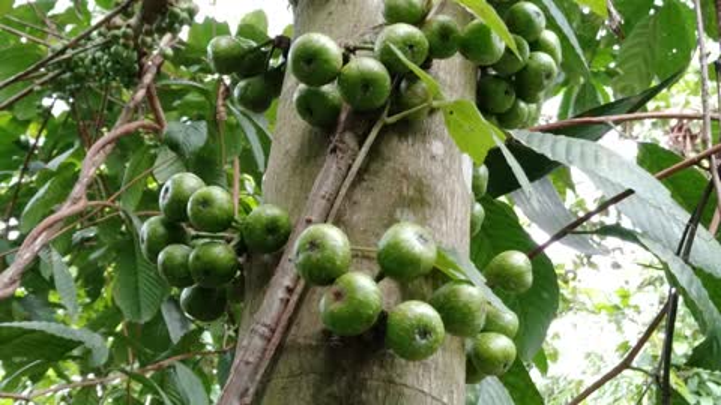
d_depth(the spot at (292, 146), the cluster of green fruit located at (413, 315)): 11.9 cm
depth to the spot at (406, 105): 76.0 cm
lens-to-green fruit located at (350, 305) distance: 66.1 cm
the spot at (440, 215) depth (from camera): 74.3 cm
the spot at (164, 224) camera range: 81.0 cm
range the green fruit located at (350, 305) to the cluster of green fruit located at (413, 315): 3.3 cm
